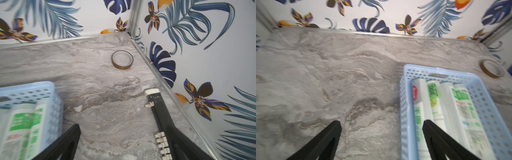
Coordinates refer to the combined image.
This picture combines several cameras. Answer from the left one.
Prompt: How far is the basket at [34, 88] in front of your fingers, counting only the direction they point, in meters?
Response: 0.100 meters.

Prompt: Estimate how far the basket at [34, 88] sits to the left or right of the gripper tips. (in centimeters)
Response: Left: 19.6 centimeters.

